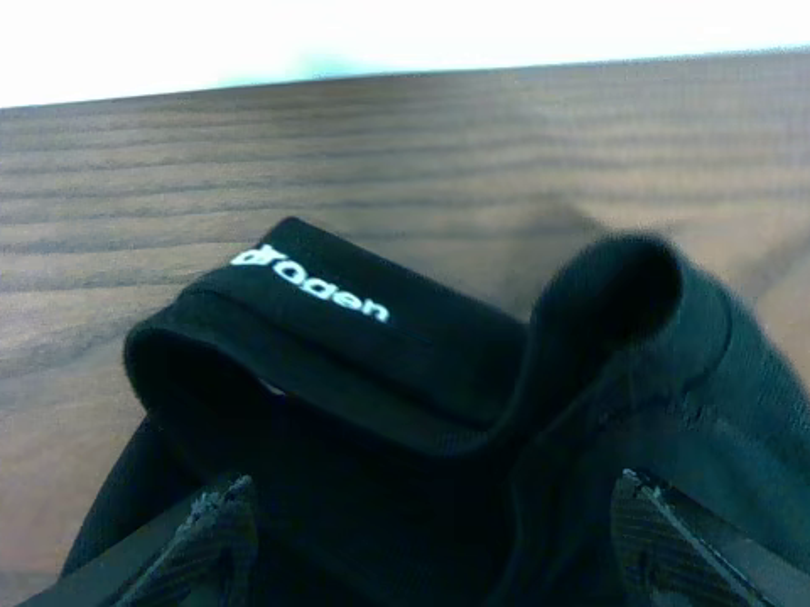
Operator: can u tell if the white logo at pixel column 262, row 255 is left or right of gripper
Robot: Left
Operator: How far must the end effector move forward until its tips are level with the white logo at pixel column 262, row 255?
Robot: 4.4 cm
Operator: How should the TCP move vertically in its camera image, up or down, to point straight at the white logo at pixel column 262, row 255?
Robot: Up
